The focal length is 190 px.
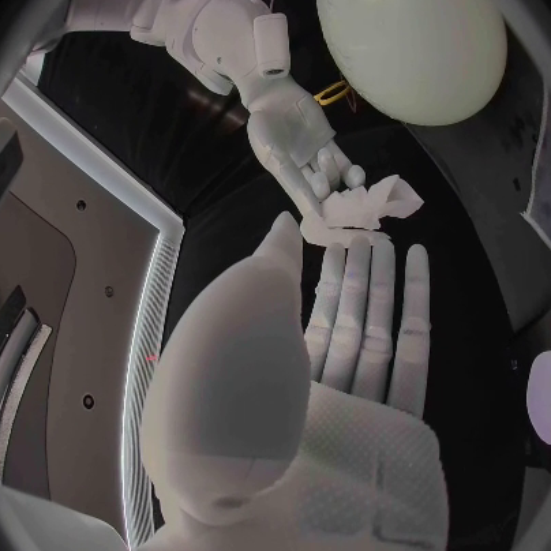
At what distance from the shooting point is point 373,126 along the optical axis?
0.76 meters

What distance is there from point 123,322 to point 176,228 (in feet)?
2.62

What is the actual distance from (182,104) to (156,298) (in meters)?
1.09

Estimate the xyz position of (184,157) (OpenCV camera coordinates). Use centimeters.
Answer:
(-65.5, -69.4, 115.9)

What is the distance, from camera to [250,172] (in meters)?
1.20

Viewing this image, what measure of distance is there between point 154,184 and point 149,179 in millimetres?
63

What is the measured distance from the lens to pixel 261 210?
100.8 cm

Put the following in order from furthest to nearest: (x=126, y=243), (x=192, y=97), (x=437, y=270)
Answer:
(x=126, y=243)
(x=192, y=97)
(x=437, y=270)

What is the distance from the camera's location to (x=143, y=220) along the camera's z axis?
1239 mm

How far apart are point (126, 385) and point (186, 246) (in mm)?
972

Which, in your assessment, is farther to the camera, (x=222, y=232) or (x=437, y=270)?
(x=222, y=232)

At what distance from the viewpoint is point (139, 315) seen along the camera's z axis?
1.10 metres

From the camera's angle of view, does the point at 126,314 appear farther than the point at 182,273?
No

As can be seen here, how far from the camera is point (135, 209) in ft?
3.88

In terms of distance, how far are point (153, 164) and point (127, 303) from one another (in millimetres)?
848

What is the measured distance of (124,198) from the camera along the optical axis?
43.29 inches

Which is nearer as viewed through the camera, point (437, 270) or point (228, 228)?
point (437, 270)

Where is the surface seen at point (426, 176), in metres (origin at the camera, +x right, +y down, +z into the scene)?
(0.587, -0.325, 0.548)

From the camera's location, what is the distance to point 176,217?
1.53m

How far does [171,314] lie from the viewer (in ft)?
4.10

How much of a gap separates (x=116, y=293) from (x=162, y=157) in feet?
2.77

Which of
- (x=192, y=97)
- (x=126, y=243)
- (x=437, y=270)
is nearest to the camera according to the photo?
(x=437, y=270)

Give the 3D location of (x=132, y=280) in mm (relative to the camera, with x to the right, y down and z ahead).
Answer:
(-1034, 9, 1111)
